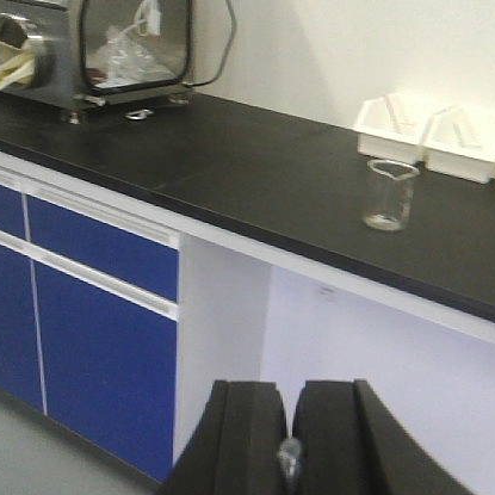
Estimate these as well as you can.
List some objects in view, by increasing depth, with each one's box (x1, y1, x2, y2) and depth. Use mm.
- clear glass beaker: [363, 160, 419, 231], 892 mm
- blue cabinet: [36, 264, 177, 479], 1178 mm
- white plastic bin: [354, 93, 448, 163], 1355 mm

